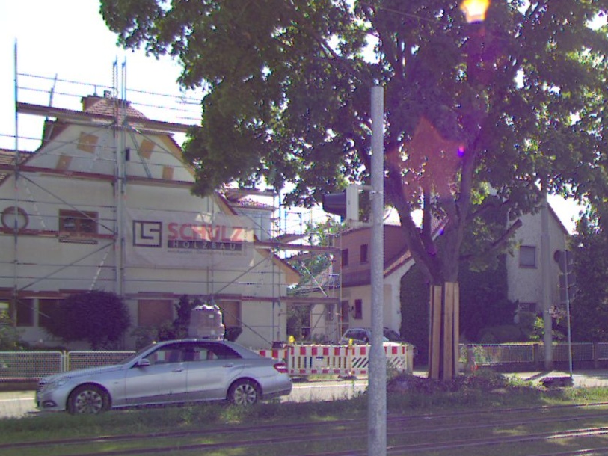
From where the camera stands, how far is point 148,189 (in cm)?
2865

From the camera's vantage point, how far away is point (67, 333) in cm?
2526

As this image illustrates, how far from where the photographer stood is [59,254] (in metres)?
27.3

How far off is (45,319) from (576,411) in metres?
18.5

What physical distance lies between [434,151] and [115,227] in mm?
15530

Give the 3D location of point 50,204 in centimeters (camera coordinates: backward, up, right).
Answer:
(-2736, 70, -861)

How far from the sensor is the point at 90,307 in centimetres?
2500

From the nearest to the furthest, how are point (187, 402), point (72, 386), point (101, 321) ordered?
point (187, 402) < point (72, 386) < point (101, 321)

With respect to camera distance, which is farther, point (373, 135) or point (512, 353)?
point (512, 353)

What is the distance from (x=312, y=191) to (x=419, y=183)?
9.82 feet

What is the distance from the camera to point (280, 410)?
13.0m

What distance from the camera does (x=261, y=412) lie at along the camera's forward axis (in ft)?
42.5

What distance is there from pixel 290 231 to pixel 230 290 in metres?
4.19

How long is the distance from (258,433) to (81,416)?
344 centimetres

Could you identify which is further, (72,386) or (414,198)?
(414,198)

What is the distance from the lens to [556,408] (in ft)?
41.9

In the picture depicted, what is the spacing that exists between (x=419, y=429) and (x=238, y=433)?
2.62 m

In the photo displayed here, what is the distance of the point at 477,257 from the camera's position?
56.3ft

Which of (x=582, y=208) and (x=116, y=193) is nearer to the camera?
(x=116, y=193)

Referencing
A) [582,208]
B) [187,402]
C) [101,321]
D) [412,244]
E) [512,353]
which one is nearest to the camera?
[187,402]

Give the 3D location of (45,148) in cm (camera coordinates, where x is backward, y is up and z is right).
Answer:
(-2754, 254, -873)

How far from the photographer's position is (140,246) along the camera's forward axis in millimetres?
27364

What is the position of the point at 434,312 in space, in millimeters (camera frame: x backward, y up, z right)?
(-16927, -1890, 3043)
